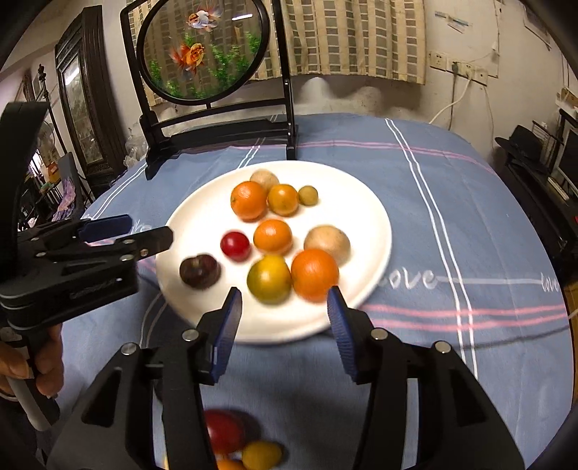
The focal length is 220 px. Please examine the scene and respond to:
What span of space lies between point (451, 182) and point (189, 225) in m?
0.394

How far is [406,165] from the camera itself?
31.9 centimetres

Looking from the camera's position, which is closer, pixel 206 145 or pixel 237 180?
pixel 237 180

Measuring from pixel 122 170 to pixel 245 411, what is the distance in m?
1.646

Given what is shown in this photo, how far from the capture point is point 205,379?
0.062 metres

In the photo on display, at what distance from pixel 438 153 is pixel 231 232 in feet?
1.322

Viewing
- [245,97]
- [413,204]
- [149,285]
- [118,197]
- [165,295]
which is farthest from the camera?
[245,97]

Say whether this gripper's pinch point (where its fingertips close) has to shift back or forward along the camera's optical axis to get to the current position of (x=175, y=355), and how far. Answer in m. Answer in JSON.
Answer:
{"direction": "back", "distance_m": 0.067}

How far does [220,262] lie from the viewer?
23.6 centimetres

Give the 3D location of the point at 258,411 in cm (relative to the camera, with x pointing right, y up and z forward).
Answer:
(-2.1, -13.6, 13.2)

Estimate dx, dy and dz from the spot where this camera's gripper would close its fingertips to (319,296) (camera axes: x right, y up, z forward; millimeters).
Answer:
(26, -12, 44)

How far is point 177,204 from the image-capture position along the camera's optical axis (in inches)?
12.89

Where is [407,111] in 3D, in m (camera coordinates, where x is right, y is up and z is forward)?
(0.571, 0.583, 0.811)

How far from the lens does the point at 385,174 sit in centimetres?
30.9

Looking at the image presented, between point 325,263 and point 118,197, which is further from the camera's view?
point 118,197

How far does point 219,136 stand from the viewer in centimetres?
43.9

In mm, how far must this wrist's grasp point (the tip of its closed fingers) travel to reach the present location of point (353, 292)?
66

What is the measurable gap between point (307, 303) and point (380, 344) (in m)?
0.122

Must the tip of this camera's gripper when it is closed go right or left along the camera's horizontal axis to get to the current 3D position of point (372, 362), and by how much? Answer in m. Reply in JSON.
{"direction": "right", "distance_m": 0.030}

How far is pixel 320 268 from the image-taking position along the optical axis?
16.8cm

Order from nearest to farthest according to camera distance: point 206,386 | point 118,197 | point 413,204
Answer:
point 206,386
point 413,204
point 118,197

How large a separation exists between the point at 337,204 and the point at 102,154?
1.641 m

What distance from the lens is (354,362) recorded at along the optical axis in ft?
0.221

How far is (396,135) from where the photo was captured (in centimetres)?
39.8

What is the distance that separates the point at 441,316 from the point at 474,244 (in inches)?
4.48

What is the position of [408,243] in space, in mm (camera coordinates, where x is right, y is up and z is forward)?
(135, -9, 218)
